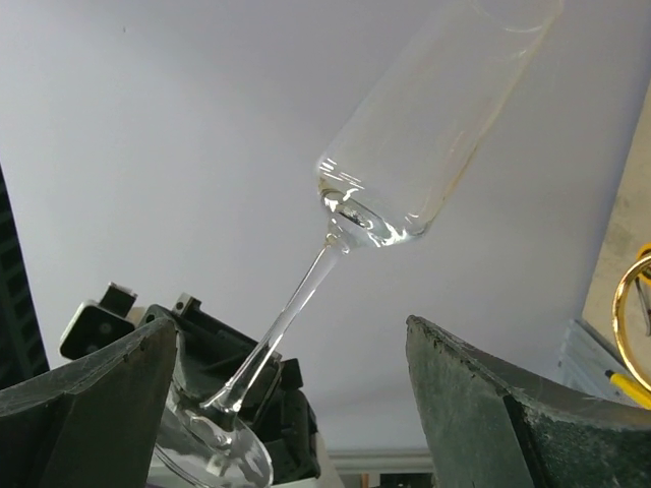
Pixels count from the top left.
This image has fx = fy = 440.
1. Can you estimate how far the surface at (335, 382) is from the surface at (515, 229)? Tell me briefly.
403 mm
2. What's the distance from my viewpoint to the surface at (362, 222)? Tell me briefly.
The camera is 195 mm from the surface at (362, 222).
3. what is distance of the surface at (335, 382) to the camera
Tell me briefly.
I'd say 806 mm.
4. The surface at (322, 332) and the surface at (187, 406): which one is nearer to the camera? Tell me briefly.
The surface at (187, 406) is nearer the lens.
